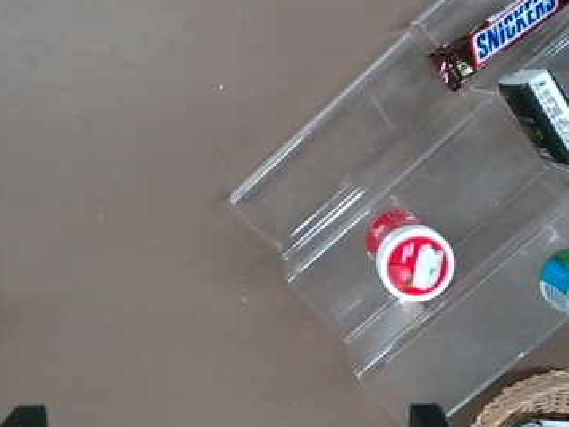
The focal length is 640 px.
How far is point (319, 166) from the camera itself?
0.60 metres

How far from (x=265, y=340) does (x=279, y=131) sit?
20.9 centimetres

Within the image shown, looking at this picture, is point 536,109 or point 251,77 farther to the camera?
point 251,77

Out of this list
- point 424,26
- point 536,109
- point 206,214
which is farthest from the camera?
point 206,214

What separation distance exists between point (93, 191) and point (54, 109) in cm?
8.6

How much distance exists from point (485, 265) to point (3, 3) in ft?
1.66

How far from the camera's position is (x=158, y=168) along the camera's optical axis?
1.988 ft

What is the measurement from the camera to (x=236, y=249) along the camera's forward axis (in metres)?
0.62

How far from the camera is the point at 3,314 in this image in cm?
63.6

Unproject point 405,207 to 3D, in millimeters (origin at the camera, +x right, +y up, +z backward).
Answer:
(115, 6, -605)

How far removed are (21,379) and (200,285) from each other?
0.21 meters

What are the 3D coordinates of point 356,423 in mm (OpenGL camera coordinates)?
(73, -214, -656)

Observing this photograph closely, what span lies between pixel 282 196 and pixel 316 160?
0.05 meters

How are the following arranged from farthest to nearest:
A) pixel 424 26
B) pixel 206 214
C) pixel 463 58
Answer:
1. pixel 206 214
2. pixel 424 26
3. pixel 463 58

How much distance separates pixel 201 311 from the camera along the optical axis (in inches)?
24.91

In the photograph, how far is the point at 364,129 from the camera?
594 mm

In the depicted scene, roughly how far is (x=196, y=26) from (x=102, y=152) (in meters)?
0.15

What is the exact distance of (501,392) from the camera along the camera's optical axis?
63.6 cm

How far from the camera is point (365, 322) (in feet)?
1.93

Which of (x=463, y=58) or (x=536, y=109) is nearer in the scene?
(x=536, y=109)

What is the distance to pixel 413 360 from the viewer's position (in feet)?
1.82

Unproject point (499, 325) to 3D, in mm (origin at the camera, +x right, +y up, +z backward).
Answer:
(181, -94, -539)

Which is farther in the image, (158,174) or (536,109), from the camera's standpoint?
(158,174)
